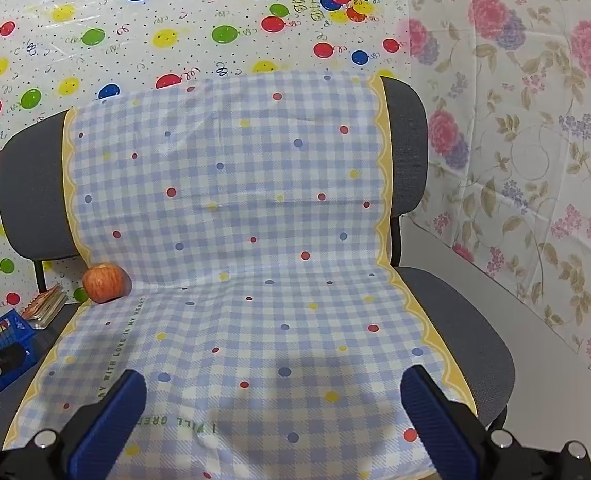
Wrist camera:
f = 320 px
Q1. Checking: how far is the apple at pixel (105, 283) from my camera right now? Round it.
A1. 47 centimeters

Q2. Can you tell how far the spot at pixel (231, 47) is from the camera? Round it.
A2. 57 centimeters

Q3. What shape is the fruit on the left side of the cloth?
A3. It is round.

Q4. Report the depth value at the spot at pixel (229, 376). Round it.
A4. 33 centimeters

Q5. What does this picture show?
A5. It shows your two gripper fingers in front of a dark seat covered with a checked cloth, with an apple resting on the left.

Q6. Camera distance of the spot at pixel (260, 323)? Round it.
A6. 42 centimeters

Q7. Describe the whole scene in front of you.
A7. A blue and white checked cloth with small coloured dots and yellow scalloped edges is draped over a dark grey seat and its backrest. An apple sits on the left, with a blue packet and some other small items near the left edge. Behind are a white covering with colourful dots and a floral fabric on the right, and two dark gripper fingers show at the bottom.

